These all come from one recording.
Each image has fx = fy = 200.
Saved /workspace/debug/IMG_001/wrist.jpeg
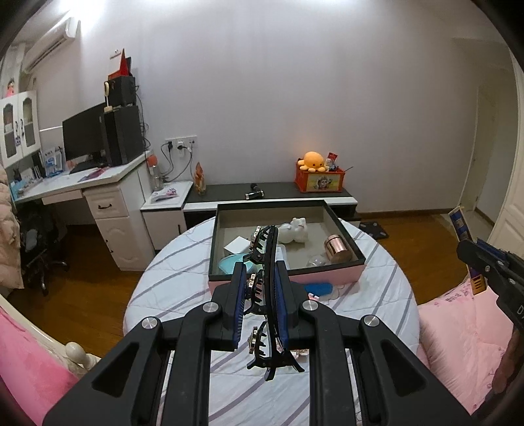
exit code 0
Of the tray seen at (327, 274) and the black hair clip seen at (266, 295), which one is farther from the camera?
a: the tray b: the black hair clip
a
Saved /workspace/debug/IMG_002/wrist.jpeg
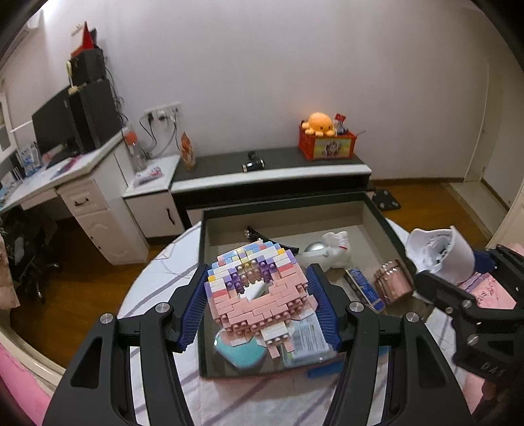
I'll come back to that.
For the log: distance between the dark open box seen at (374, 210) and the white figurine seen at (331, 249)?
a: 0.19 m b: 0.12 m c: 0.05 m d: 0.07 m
b
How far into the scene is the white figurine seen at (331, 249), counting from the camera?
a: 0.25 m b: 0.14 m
a
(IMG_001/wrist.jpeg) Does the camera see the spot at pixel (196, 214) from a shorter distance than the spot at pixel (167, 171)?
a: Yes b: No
a
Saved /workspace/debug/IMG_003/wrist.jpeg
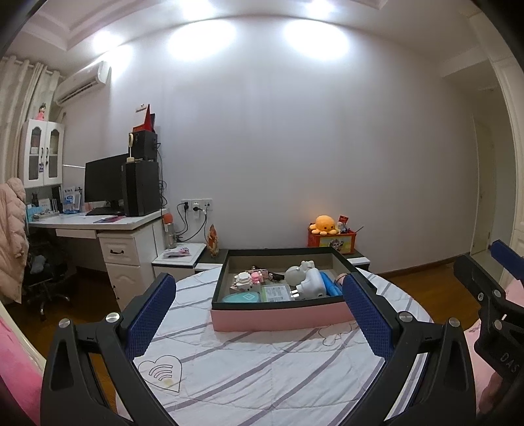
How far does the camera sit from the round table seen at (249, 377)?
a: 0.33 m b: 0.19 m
b
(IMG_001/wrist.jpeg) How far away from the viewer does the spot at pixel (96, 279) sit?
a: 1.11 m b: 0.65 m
a
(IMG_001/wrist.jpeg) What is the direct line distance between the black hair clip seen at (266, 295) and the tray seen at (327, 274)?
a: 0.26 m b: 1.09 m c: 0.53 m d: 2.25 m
a
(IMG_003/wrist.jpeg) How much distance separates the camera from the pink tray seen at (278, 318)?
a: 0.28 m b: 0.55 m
a
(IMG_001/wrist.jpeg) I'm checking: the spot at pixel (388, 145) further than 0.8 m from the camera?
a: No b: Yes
b
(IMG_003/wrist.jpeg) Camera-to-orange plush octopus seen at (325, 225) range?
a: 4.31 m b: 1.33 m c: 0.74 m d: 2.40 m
b
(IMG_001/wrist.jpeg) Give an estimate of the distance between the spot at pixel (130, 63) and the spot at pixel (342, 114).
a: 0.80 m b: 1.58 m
b
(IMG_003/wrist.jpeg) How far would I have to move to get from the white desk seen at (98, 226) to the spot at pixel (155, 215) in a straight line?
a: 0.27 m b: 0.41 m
b
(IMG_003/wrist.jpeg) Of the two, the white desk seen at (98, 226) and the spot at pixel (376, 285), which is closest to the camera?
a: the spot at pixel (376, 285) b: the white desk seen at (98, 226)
a
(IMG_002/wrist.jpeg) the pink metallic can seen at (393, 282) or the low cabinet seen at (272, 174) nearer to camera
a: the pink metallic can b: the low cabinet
a
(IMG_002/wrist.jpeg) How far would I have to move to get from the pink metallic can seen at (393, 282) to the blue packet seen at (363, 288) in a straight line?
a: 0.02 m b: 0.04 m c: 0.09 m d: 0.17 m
b
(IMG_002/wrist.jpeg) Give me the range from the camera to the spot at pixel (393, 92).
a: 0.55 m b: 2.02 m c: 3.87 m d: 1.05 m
d
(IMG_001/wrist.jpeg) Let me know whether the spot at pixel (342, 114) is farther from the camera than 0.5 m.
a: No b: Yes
b
